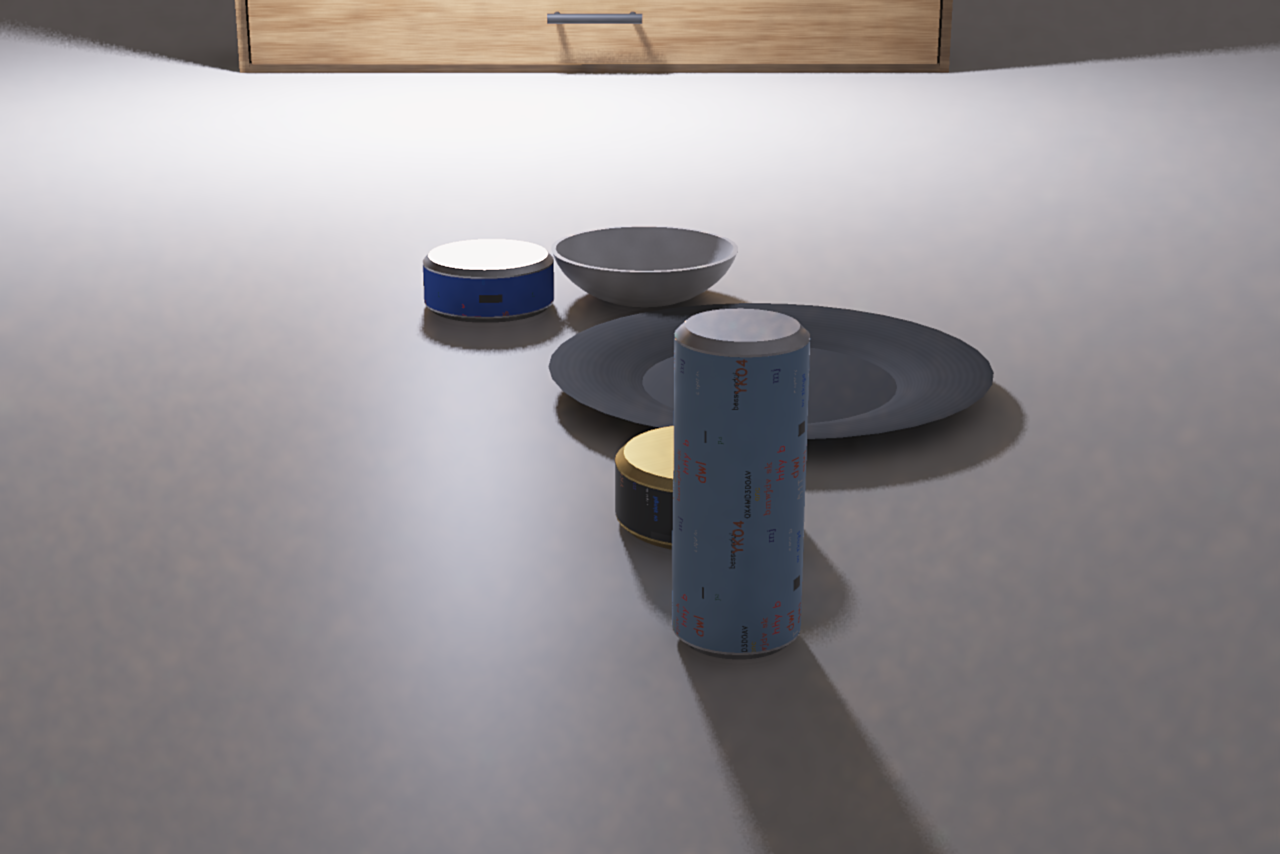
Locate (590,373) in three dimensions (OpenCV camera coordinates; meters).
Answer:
(-0.028, -0.030, 1.092)

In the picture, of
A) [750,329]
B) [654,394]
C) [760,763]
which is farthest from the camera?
[654,394]

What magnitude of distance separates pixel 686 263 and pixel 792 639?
0.567 meters

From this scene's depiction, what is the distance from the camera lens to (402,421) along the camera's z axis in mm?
1050

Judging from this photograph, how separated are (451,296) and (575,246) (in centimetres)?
12.0

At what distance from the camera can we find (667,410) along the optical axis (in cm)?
104.4

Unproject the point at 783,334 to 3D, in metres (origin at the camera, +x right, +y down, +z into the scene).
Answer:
(0.055, -0.036, 0.744)

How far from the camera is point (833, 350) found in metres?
1.159

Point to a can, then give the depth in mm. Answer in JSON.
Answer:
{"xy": [488, 280], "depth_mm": 1214}

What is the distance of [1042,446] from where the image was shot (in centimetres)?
101.5

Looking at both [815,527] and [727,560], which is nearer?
[727,560]

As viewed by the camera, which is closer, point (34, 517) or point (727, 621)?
point (727, 621)

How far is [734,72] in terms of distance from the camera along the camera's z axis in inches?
84.30

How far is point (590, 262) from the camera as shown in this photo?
1.311m

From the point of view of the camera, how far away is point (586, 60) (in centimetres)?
212.2

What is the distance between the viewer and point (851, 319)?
119.0cm

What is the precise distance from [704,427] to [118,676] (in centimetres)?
25.2

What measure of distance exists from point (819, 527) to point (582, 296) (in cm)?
41.7
